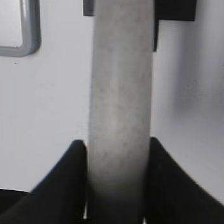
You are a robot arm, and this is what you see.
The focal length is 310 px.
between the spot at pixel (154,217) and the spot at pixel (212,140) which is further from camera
Seen from the camera, of the spot at pixel (154,217) and the spot at pixel (212,140) the further one is the spot at pixel (212,140).
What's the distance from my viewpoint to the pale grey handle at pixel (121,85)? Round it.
Measured from the camera, the pale grey handle at pixel (121,85) is 0.09 m away.
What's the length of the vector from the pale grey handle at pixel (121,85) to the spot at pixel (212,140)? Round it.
The real-world distance between the pale grey handle at pixel (121,85) and the spot at pixel (212,140) is approximately 0.19 m.
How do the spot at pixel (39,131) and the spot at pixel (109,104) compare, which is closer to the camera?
Depth-wise, of the spot at pixel (39,131) and the spot at pixel (109,104), the nearer is the spot at pixel (109,104).
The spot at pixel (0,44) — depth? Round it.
The z-distance from the camera to the spot at pixel (0,44) is 0.24 m.
